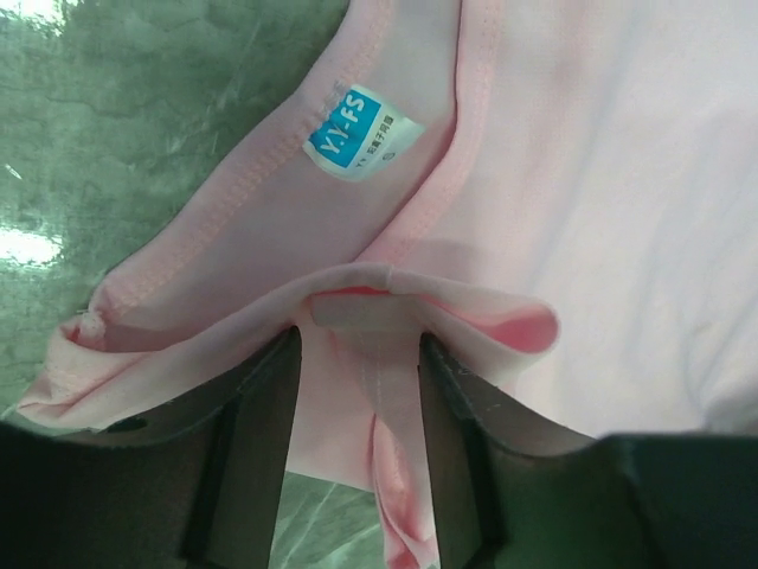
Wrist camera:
If the photo were rotated a quarter turn clockwise, would the pink cloth @ column 580, row 172 end up nearer the bottom or top? bottom
Suppose a robot drags the pink cloth @ column 580, row 172 a little to the left. Relative to the image, is that away from the centre or toward the centre? toward the centre
